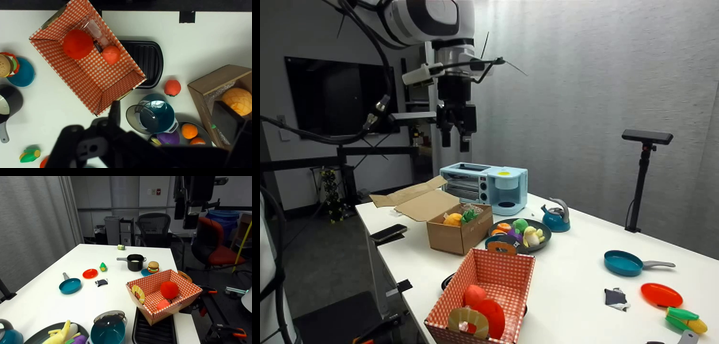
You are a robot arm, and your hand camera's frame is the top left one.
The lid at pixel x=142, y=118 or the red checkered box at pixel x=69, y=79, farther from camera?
the lid
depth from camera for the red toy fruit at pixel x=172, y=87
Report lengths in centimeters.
54.7 centimeters
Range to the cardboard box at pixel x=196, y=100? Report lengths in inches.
22.1 inches
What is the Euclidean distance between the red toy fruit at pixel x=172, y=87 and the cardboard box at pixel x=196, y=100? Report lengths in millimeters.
93 millimeters
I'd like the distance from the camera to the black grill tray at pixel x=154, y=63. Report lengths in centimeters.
55.6 centimeters
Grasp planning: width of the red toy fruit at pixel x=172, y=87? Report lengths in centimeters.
5.4 centimeters
